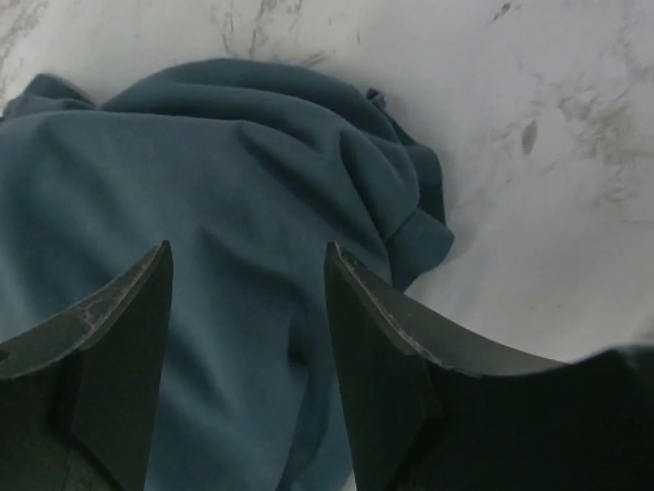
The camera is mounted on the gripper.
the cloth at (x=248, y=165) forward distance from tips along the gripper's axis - 0.055m
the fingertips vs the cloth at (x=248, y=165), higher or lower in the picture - lower
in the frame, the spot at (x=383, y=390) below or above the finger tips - below
